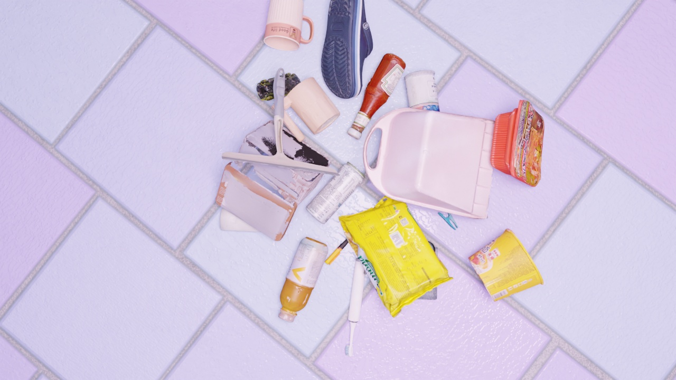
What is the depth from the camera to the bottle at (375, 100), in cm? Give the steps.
Edge pixels: (398, 56), (352, 137)
Actual span parallel to the image plane ≈ 21.4 cm
Span in pixels = √((398 − 352)² + (137 − 56)²) = 93 px
Focal length ≈ 480 px
Depth = focal length × actual span / span in pixels = 480 × 21.4 / 93 = 110.5 cm
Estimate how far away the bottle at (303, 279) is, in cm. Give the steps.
Edge pixels: (316, 240), (285, 320)
Actual span parallel to the image plane ≈ 19.3 cm
Span in pixels = √((316 − 285)² + (320 − 240)²) = 86 px
Depth = focal length × actual span / span in pixels = 480 × 19.3 / 86 = 107.7 cm
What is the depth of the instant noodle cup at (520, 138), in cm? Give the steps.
Edge pixels: (524, 100), (518, 180)
Actual span parallel to the image plane ≈ 17.5 cm
Span in pixels = √((524 − 518)² + (180 − 100)²) = 80 px
Depth = focal length × actual span / span in pixels = 480 × 17.5 / 80 = 105.0 cm
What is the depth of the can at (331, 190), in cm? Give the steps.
Edge pixels: (356, 168), (313, 217)
Actual span parallel to the image plane ≈ 14.8 cm
Span in pixels = √((356 − 313)² + (217 − 168)²) = 65 px
Depth = focal length × actual span / span in pixels = 480 × 14.8 / 65 = 109.3 cm
